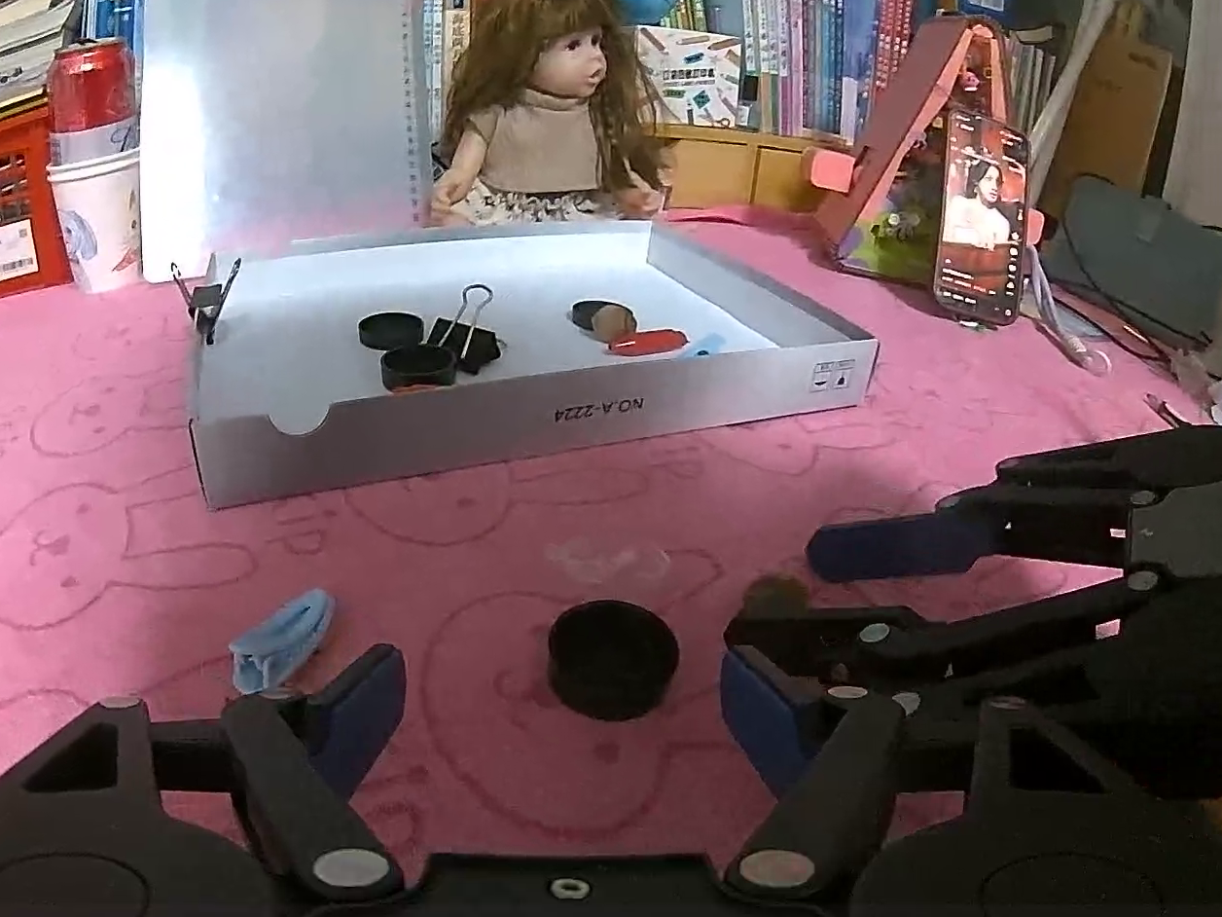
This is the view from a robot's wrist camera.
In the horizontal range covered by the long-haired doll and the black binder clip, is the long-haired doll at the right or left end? right
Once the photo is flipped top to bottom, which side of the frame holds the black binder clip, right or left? left
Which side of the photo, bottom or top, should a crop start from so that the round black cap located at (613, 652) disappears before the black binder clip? bottom
